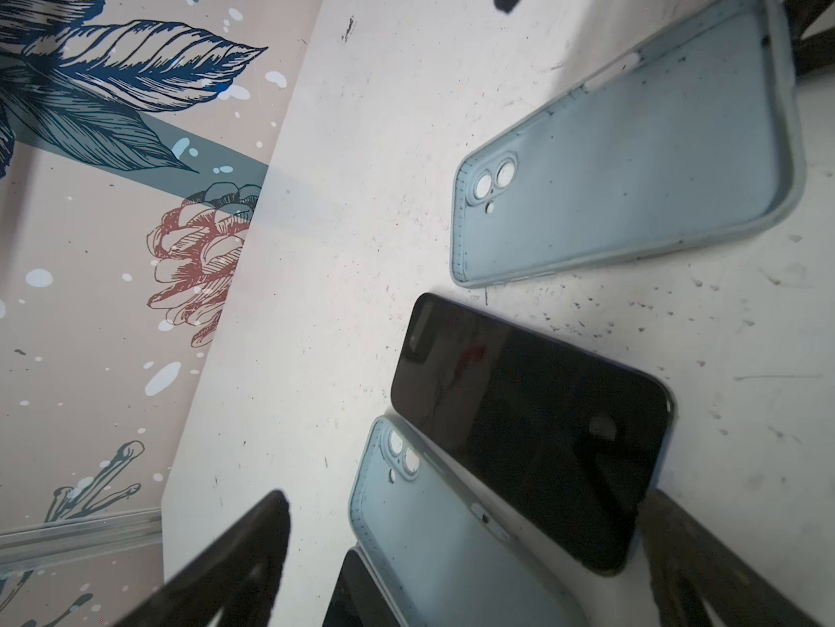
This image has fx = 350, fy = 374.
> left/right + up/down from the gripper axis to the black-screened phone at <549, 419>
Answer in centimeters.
Right: 3.9 cm / down: 2.0 cm.
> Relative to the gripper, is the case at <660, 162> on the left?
No.
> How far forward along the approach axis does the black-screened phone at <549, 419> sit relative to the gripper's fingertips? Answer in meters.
Roughly 0.052 m.
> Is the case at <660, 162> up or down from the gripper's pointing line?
Up.
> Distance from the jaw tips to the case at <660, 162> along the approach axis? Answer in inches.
Roughly 3.5 in.
